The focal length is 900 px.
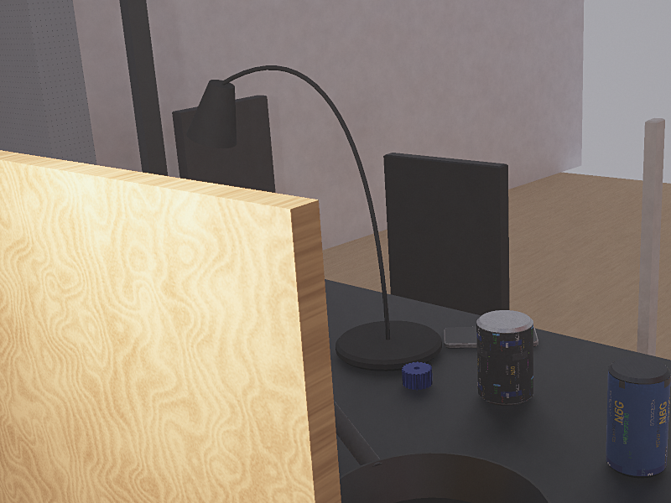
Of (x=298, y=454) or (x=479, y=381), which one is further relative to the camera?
(x=479, y=381)

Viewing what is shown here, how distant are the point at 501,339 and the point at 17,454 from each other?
25.16 inches

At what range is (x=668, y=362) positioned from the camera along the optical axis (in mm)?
1278

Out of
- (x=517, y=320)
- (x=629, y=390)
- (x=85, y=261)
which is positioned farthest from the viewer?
(x=517, y=320)

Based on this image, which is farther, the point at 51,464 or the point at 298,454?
the point at 51,464

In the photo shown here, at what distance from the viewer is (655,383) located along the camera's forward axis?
3.159ft

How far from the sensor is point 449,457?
99.0cm

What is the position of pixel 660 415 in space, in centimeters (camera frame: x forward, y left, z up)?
(97.7, -35.4, -17.9)

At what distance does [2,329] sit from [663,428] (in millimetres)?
697

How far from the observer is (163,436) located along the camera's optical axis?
0.56 meters

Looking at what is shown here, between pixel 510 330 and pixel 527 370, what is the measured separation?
0.219 ft

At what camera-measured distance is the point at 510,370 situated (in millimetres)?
1165

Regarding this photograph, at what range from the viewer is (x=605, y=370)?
49.83 inches

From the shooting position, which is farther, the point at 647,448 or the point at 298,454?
the point at 647,448

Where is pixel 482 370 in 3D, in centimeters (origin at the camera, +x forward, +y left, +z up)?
(118.8, -19.5, -15.8)

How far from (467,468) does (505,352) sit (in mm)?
220

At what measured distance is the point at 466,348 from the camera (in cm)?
137.3

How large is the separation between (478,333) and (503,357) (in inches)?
1.83

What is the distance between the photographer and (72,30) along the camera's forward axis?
190.5cm

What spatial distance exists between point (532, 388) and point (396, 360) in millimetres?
209

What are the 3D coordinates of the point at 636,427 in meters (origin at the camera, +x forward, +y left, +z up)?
(0.980, -0.329, -0.193)

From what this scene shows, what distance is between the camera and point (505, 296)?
2437 millimetres

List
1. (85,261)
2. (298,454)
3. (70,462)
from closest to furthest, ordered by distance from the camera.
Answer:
(298,454)
(85,261)
(70,462)
